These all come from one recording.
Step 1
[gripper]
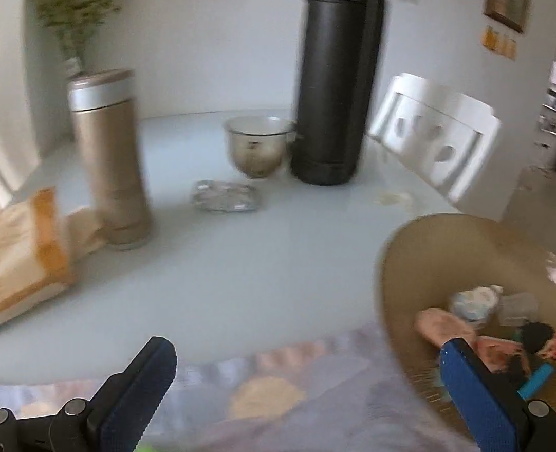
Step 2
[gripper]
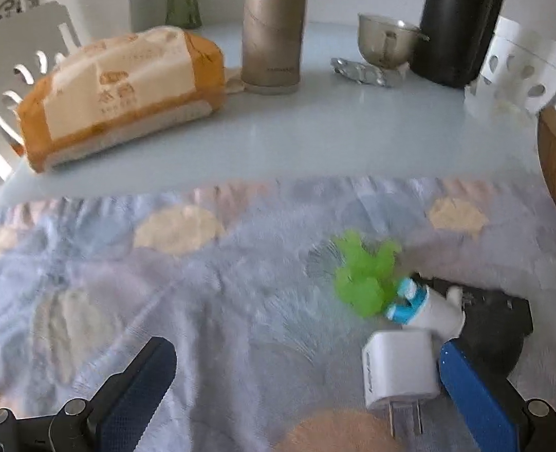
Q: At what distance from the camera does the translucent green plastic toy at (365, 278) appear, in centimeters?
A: 14.9
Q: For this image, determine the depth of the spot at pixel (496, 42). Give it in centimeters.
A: 60.3
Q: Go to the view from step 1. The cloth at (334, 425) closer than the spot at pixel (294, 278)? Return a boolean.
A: True
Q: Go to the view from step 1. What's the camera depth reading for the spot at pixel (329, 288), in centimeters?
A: 31.5
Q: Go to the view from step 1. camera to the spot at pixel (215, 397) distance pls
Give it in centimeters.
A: 21.0
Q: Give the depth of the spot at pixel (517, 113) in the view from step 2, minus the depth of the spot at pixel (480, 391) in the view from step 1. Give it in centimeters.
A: 32.2
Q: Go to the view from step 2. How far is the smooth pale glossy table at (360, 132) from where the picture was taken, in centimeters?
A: 28.4
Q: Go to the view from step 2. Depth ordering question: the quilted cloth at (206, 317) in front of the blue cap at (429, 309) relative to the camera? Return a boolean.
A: False
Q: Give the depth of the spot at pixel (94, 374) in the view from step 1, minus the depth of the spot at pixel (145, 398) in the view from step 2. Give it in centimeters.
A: 13.1
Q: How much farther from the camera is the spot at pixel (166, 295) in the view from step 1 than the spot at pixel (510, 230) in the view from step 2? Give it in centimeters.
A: 9.7
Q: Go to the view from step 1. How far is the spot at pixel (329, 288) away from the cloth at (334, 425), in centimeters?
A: 14.6
